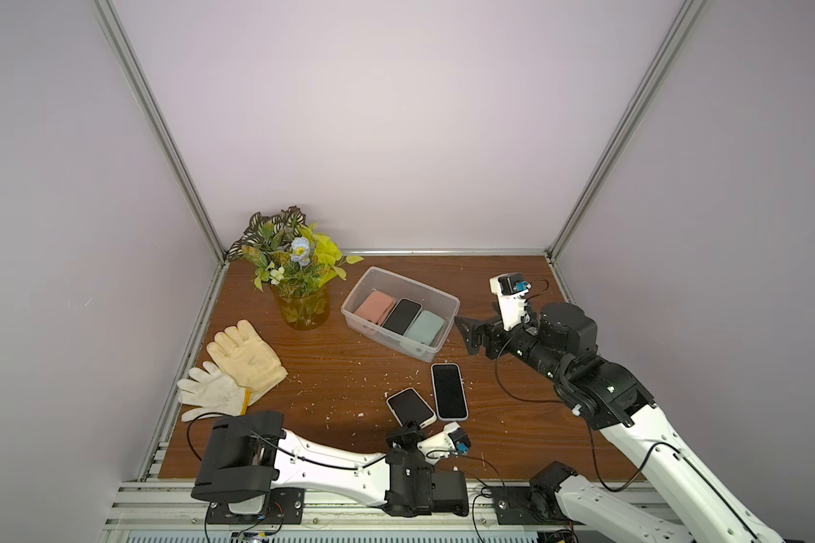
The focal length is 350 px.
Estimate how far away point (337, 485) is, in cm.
46.0
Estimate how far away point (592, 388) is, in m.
0.459
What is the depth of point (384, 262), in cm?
121.3
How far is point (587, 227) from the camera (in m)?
1.106
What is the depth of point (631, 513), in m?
0.536
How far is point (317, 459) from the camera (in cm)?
45.4
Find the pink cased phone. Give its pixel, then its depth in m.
(376, 308), 1.066 m
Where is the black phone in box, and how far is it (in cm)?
(400, 319), 104.6 cm
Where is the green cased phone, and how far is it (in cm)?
(426, 323), 103.6 cm
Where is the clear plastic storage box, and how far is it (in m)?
(407, 316), 1.048 m
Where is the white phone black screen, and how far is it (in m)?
(448, 383), 0.920 m
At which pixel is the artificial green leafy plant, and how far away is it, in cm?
(293, 258), 87.0 cm
